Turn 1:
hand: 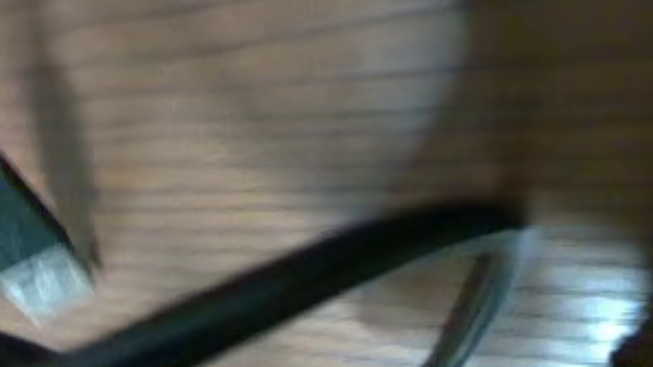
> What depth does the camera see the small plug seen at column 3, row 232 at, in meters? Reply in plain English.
Maybe 0.135 meters.
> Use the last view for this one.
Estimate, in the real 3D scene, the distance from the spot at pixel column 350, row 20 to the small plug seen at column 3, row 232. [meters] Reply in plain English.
Just about 0.081 meters.
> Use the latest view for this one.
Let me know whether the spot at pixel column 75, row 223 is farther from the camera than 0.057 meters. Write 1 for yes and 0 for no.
1
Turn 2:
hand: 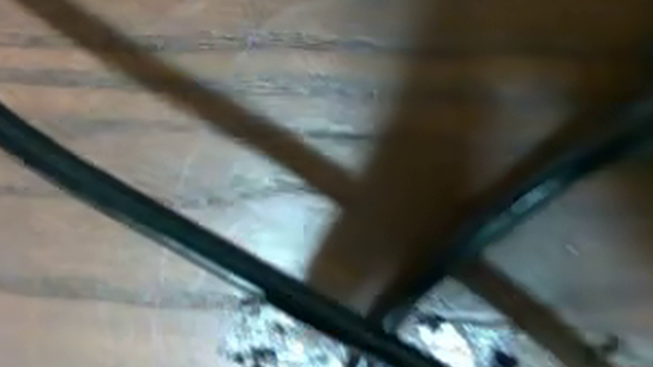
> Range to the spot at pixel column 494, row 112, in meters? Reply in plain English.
0.088 meters from the camera.
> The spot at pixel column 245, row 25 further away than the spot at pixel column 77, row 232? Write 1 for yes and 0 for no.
0
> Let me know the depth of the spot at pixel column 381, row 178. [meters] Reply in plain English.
Roughly 0.097 meters.
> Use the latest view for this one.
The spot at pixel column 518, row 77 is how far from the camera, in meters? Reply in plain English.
The camera is 0.085 meters from the spot at pixel column 518, row 77.
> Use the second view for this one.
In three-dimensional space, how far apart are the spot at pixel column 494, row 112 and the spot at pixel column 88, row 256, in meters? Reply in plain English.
Close to 0.070 meters.
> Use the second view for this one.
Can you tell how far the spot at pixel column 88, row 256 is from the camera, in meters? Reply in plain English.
About 0.120 meters from the camera.
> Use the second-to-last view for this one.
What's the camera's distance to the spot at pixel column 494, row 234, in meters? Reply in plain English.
It's 0.088 meters away.
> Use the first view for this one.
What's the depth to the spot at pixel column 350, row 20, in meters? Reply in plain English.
Approximately 0.088 meters.
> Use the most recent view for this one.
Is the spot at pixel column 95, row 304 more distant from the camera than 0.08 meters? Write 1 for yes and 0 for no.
1
